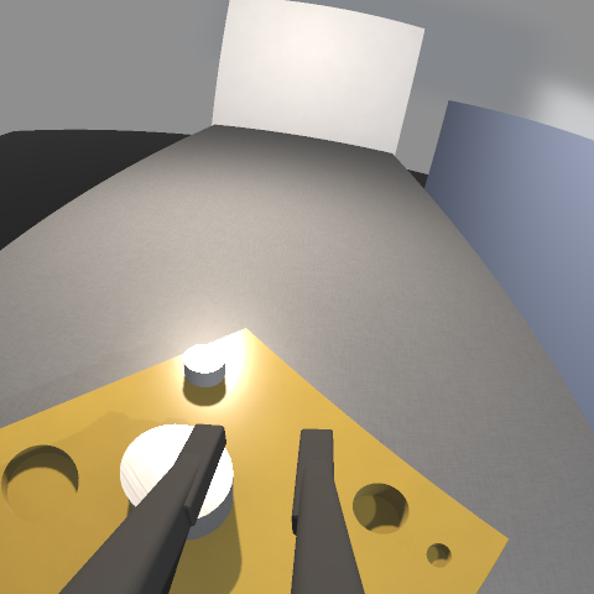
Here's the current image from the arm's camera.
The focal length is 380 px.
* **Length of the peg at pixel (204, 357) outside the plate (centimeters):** 1.0
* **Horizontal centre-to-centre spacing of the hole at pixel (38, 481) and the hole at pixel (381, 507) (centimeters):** 14.5
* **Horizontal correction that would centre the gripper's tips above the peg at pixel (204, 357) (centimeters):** 7.5
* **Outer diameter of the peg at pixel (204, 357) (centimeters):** 2.2
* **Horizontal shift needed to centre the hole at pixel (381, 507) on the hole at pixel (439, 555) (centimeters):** 3.3
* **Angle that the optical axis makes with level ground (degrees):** 33
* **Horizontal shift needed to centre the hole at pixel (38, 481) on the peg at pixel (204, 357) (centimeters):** 10.1
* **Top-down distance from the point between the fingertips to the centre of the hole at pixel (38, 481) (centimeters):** 9.3
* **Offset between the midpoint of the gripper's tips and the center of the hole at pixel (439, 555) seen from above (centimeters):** 7.8
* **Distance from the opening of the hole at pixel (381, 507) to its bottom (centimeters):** 1.2
